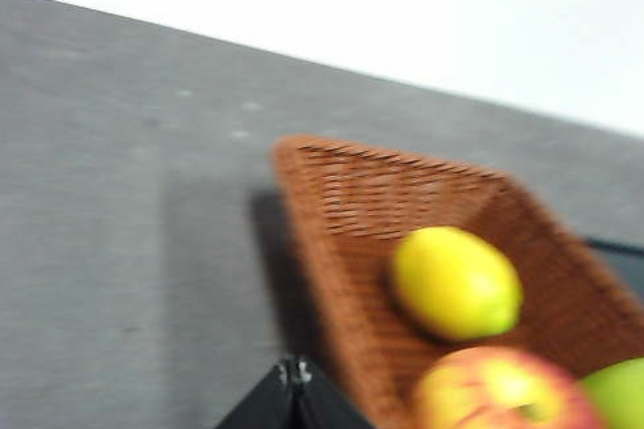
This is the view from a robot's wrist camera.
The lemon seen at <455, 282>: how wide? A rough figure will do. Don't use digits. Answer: Seven centimetres
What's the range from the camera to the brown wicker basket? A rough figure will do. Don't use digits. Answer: Forty-one centimetres
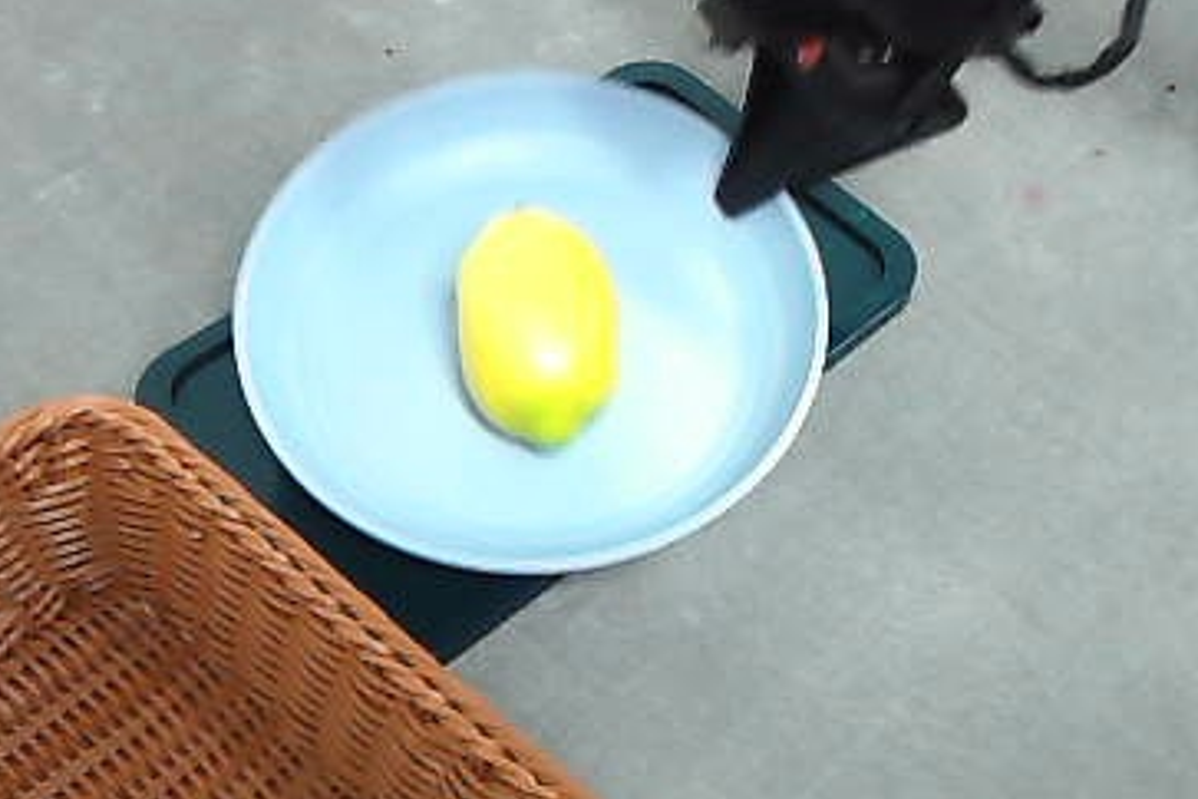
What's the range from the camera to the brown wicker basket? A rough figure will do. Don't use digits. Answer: Forty-nine centimetres
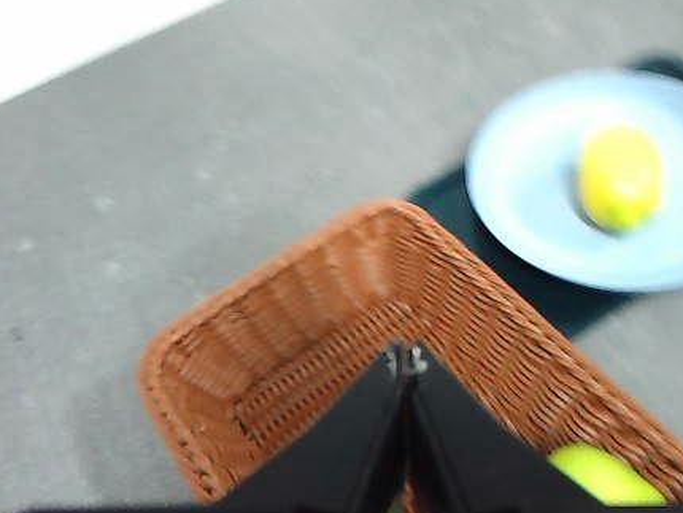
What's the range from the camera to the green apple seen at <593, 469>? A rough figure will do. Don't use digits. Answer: Thirty-two centimetres
